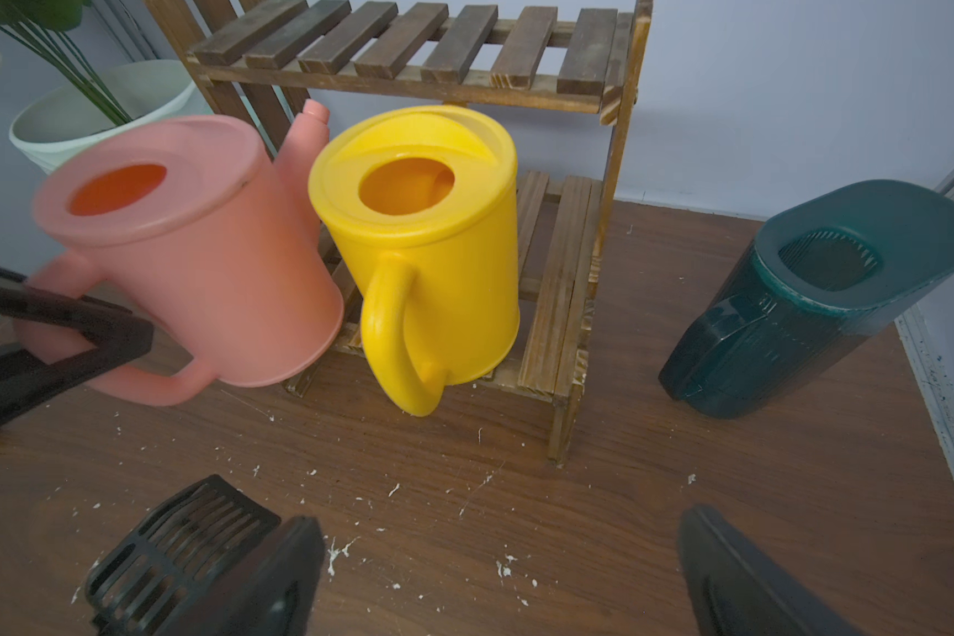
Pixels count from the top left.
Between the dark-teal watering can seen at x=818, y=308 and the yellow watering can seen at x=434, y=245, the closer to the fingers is the yellow watering can.
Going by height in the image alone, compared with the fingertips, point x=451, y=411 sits higher.
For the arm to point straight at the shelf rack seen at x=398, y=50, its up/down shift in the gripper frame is 5 inches up.
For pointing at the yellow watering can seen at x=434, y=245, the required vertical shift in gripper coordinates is up.
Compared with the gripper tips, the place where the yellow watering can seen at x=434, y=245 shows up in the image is higher.
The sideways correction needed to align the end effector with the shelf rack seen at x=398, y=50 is 2 inches to the left.
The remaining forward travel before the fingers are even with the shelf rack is 8 inches.
